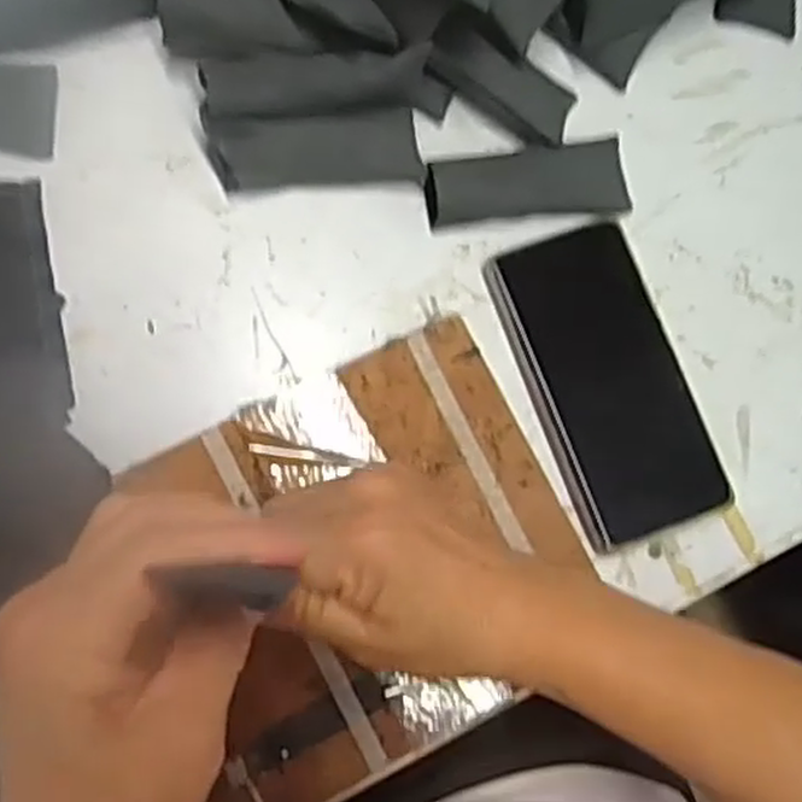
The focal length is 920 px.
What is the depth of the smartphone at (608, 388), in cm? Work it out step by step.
Opposite edges: (545, 238), (666, 530)
Real size parallel to the image plane ≈ 15.8 cm
Apparent size = √((666 − 545)² + (530 − 238)²) = 316 px
Distance from the camera = focal length × real size / apparent size = 920 × 15.8 / 316 = 46.0 cm
